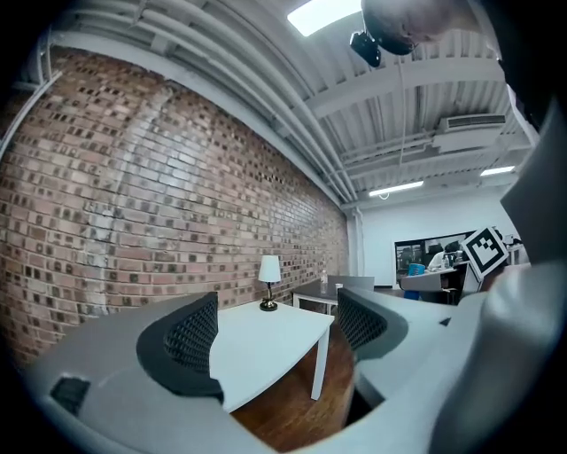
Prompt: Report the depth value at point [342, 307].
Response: ~3.1in

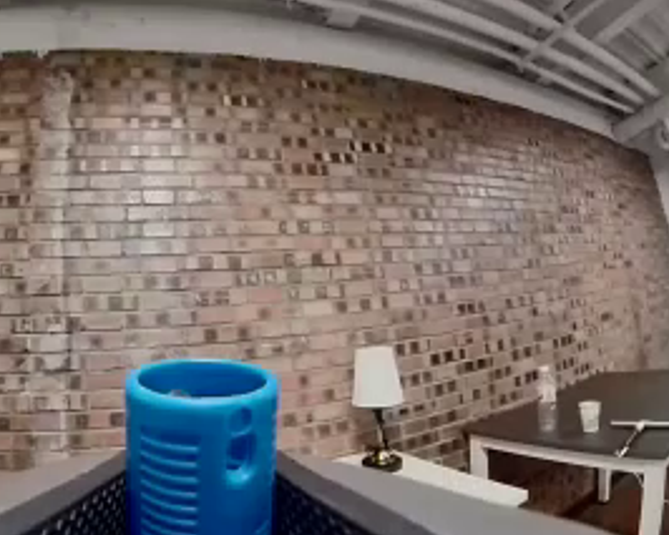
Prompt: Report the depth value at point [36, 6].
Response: ~40.4in

